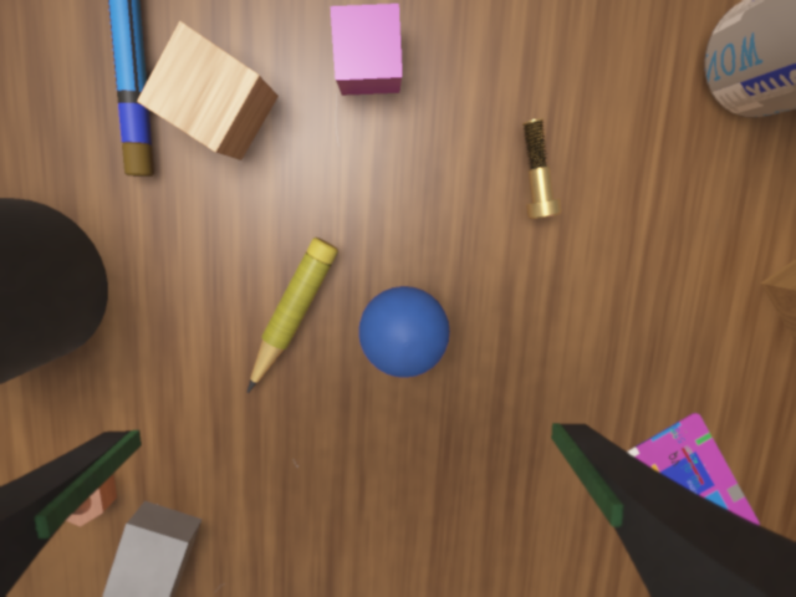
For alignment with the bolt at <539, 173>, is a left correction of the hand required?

no

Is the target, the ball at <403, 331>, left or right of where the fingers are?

Looks like right.

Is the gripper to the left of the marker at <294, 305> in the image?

no

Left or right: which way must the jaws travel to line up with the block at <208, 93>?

Left, no doubt.

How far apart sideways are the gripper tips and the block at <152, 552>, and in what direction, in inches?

My estimate is 4.5 in to the left.

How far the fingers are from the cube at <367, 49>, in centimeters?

15.6 cm from the fingertips.

